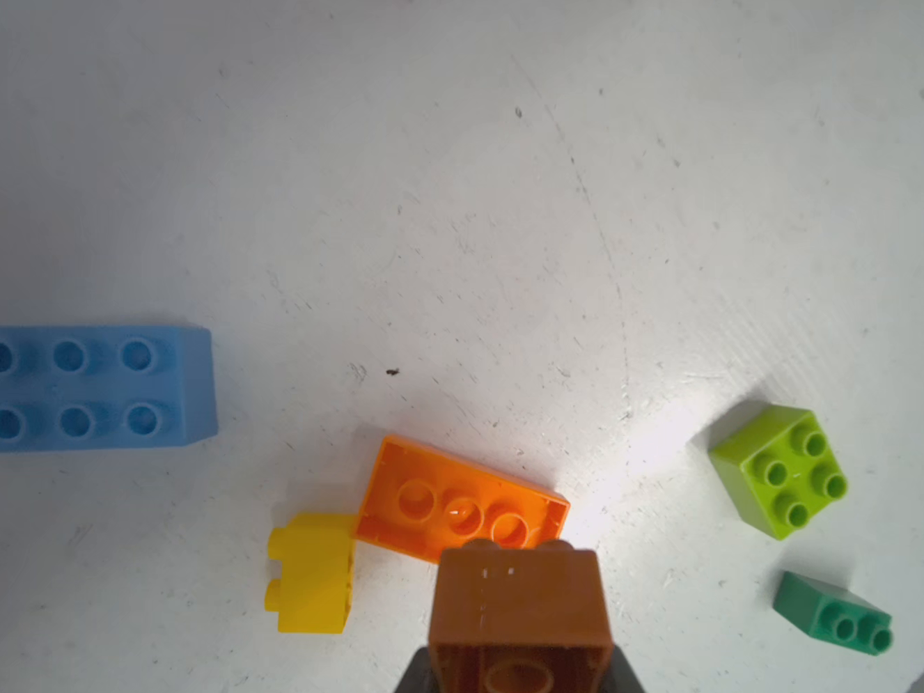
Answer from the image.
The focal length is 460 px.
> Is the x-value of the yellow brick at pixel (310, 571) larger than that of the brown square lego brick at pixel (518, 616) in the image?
No
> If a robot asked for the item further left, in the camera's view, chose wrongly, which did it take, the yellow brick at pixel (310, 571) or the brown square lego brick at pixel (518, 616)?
The brown square lego brick
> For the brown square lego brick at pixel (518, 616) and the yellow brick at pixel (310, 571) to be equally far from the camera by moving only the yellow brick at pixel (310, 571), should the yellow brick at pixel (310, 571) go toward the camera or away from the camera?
Toward the camera
